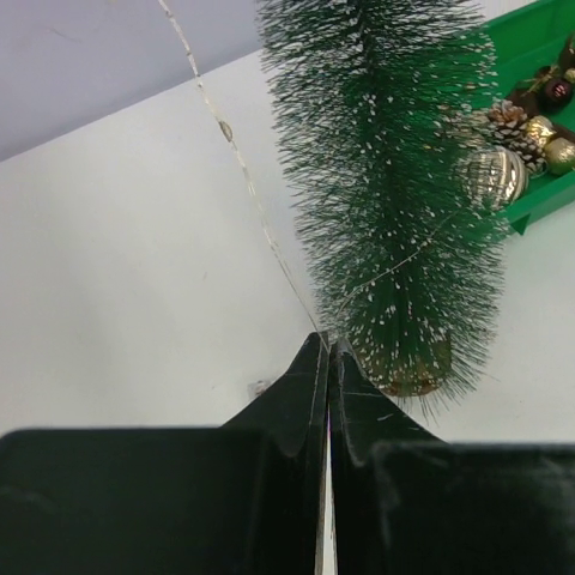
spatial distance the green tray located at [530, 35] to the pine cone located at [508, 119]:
17.7 centimeters
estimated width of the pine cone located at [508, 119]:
4.0 centimeters
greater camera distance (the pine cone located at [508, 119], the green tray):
The green tray
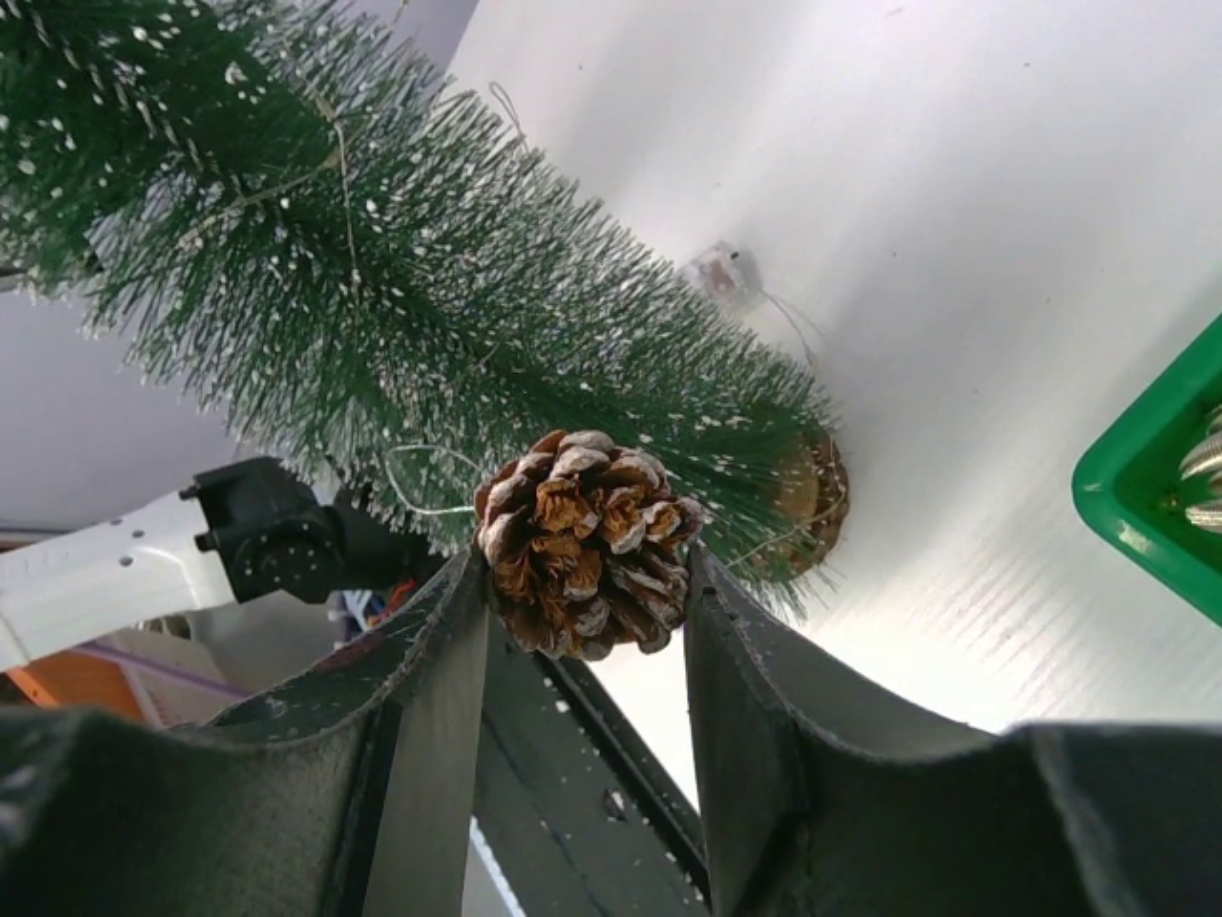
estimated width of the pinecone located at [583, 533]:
3.7 centimeters
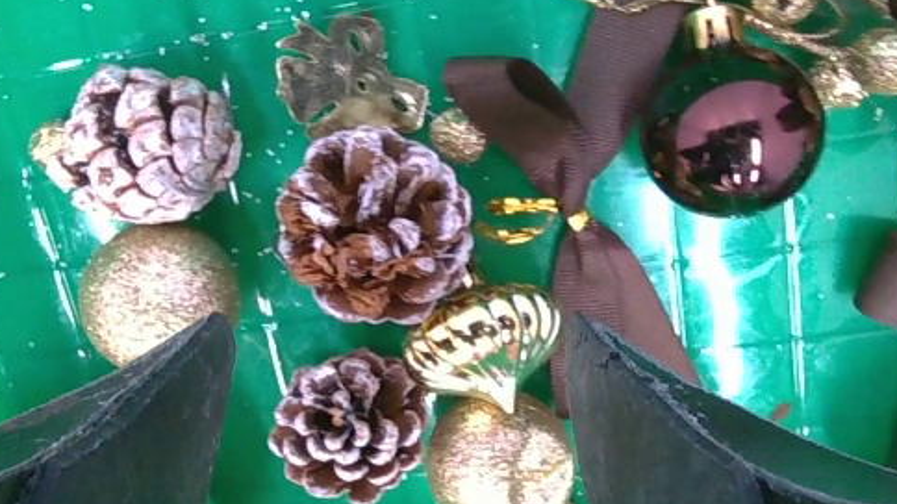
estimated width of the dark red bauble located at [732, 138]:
3.4 centimeters
